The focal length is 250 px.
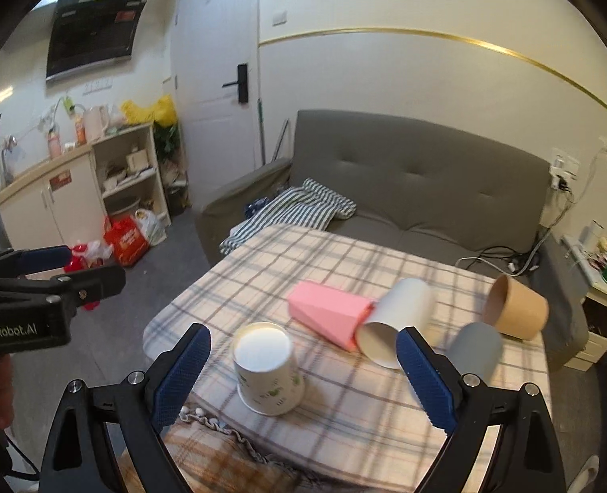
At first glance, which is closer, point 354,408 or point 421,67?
point 354,408

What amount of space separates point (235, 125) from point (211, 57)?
0.560 m

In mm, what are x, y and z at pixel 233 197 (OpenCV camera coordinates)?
(-277, -197, 947)

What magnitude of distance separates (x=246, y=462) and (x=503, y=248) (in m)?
1.050

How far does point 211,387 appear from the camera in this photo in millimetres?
228

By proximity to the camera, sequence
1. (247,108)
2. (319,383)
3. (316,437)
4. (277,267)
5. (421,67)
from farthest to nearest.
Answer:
1. (247,108)
2. (421,67)
3. (277,267)
4. (319,383)
5. (316,437)

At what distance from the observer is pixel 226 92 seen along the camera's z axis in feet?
4.192

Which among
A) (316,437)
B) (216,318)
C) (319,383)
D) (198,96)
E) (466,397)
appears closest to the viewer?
(466,397)

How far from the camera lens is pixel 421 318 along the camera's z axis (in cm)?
24.1

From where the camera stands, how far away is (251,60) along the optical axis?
1.085 metres

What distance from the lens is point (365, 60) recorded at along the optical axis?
832 mm

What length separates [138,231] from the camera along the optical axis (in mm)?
1309

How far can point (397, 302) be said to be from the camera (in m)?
0.256

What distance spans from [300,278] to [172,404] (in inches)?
13.08

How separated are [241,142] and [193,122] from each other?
0.528 m

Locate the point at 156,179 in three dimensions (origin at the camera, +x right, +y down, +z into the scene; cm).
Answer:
(-107.1, -50.4, 152.5)

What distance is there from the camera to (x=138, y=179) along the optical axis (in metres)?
1.347

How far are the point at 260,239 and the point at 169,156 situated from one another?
5.368 feet

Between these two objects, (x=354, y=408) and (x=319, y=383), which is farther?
(x=319, y=383)

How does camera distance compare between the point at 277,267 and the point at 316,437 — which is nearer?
the point at 316,437

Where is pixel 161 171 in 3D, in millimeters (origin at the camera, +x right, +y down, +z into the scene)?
(-1137, -615, 1684)

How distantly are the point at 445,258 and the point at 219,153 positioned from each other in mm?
1494

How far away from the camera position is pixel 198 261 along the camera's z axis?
1.300m
